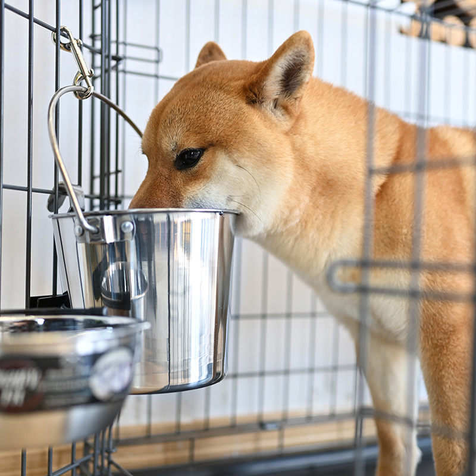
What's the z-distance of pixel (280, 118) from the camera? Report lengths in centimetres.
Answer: 73 centimetres
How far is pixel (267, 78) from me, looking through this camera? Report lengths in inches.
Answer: 28 inches
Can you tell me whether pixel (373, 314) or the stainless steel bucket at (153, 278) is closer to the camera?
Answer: the stainless steel bucket at (153, 278)
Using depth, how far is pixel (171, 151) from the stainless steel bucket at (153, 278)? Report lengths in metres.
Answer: 0.17 metres
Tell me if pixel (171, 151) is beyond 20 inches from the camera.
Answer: yes
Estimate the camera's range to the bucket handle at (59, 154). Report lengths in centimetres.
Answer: 58 centimetres
